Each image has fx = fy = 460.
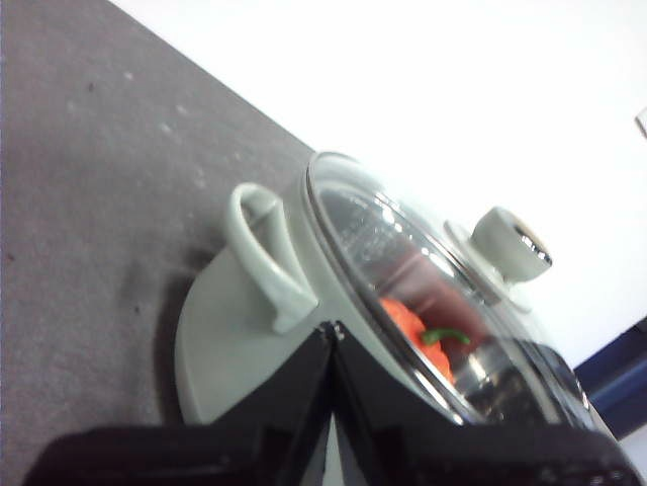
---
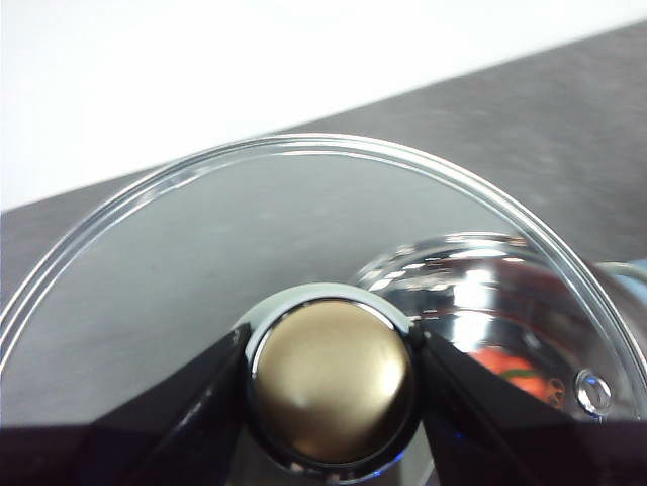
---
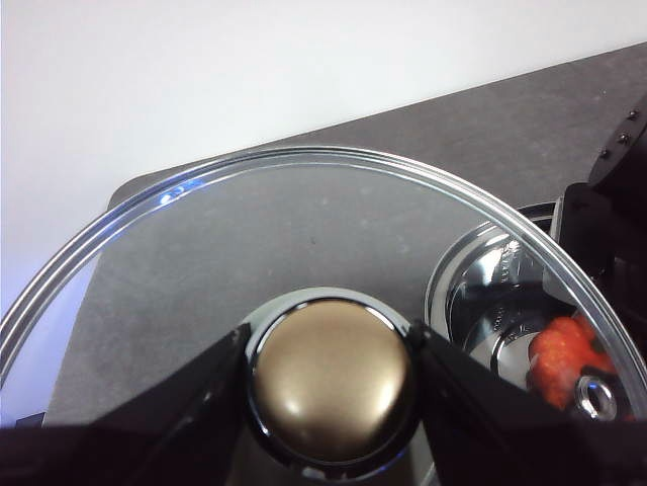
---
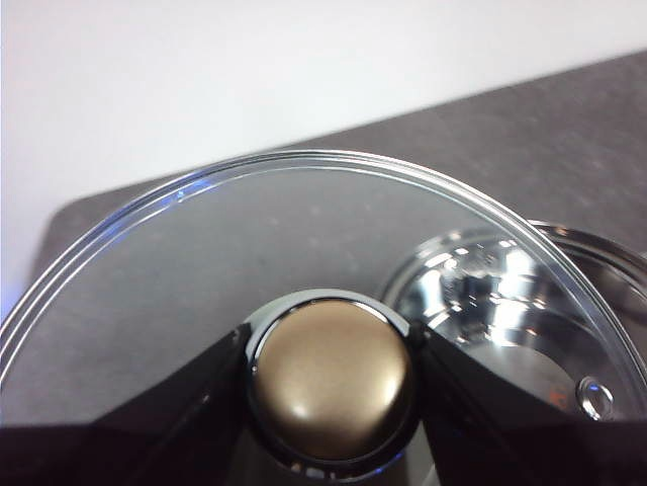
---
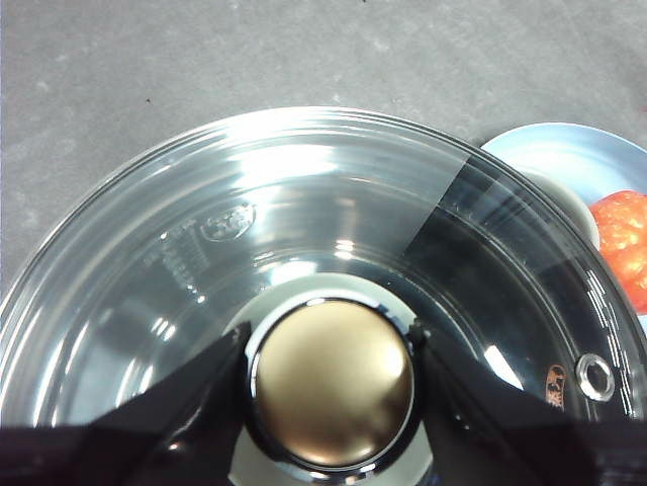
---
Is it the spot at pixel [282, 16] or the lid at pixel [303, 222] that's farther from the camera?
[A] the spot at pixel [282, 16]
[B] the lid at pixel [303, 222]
A

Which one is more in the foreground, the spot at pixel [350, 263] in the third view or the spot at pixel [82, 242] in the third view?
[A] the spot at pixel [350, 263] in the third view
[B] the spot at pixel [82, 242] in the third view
B

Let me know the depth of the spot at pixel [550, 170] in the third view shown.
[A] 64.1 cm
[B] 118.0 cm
A

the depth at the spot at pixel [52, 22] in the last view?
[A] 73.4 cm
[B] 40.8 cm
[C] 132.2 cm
B

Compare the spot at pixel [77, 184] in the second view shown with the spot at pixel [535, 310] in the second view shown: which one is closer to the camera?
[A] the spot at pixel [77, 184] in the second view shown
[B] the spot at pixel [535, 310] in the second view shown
B

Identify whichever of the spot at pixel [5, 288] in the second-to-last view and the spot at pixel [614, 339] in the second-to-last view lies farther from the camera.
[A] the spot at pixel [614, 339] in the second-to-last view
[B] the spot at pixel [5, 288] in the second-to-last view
B

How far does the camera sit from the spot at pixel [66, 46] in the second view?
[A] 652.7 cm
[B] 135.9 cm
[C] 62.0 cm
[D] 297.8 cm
C

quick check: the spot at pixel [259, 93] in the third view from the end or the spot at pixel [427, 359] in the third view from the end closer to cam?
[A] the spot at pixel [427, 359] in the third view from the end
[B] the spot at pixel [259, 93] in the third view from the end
A

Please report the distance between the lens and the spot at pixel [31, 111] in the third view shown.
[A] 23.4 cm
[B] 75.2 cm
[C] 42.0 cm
B

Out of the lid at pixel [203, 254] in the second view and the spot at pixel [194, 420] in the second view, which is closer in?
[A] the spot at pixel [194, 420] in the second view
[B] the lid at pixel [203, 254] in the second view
A

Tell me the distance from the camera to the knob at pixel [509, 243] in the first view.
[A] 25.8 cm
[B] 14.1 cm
A

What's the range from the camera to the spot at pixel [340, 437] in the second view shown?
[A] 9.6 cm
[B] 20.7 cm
A

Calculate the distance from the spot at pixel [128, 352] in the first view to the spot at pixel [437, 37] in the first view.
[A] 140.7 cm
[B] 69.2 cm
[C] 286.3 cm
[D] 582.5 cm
B

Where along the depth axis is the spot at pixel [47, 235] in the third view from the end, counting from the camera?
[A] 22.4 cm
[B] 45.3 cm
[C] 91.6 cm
C

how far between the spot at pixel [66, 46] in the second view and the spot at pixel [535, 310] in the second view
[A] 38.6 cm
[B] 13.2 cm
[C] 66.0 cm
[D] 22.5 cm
C

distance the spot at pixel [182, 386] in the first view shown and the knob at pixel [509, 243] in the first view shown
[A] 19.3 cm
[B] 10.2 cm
A

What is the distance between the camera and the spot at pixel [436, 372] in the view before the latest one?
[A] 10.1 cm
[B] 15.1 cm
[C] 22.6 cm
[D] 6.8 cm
A

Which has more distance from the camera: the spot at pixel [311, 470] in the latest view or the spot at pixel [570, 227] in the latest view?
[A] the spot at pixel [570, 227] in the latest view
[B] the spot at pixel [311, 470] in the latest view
A

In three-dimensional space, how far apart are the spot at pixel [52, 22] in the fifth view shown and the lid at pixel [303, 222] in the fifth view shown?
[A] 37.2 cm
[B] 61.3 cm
A

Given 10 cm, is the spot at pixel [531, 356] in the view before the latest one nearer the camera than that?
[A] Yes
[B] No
B

